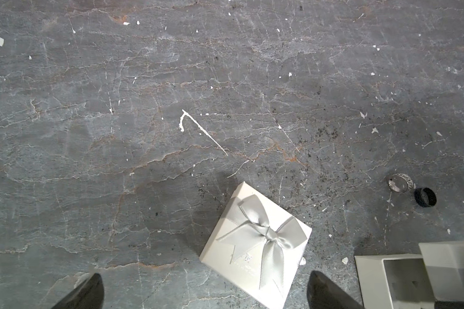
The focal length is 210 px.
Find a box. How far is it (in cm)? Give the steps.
Location: (240, 270)
Edge pixels: (219, 219), (295, 272)
Apparent size = sqrt((295 - 219)^2 + (272 - 219)^2) = 93 px
Physical size: about 7.6 cm
Distance = focal length * physical size / apparent size = 210 * 7.6 / 93 = 17.2 cm
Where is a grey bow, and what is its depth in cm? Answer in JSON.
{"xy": [252, 231], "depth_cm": 17.4}
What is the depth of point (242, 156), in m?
0.23
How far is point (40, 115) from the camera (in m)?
0.20
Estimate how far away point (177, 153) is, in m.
0.22
